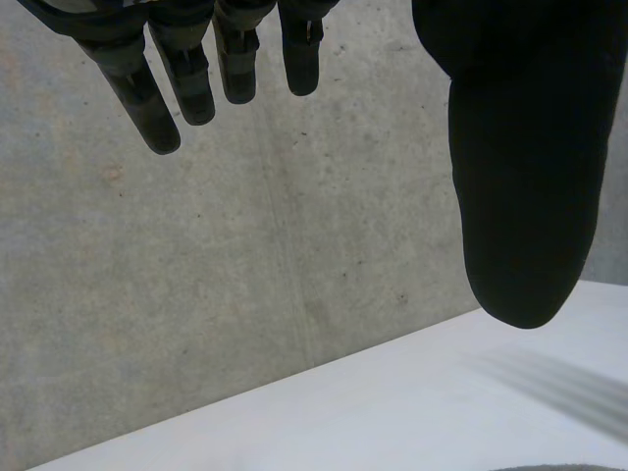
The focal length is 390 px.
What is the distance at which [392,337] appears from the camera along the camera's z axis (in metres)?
0.773

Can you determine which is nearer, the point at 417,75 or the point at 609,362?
the point at 609,362

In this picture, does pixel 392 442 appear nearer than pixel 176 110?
Yes

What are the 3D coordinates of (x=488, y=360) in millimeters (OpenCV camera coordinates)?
(274, 193, 606)

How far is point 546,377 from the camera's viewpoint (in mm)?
528

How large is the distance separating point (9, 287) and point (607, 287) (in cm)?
109.3

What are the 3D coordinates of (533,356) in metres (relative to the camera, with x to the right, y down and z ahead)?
(0.337, 0.182, 0.591)

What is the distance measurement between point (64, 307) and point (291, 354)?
0.378 meters

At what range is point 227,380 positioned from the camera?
2.194 feet

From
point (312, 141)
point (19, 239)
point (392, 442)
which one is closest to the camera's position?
point (392, 442)

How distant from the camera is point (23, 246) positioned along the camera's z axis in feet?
1.852

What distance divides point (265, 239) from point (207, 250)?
0.101 meters

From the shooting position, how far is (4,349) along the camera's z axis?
1.842 ft

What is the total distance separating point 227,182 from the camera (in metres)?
0.660

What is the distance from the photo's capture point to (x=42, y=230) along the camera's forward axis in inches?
22.51

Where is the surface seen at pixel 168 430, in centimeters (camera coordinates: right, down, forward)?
(-22.9, 30.0, 59.8)

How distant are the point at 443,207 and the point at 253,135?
41.4 centimetres

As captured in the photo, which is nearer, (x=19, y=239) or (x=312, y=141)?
(x=19, y=239)

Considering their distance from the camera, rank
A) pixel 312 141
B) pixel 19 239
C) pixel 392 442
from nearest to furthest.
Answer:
1. pixel 392 442
2. pixel 19 239
3. pixel 312 141

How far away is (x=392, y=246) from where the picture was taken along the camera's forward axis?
2.522 feet

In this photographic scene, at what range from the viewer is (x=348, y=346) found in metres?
0.743

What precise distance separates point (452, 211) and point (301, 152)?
349mm

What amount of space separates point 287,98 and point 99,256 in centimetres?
41.2
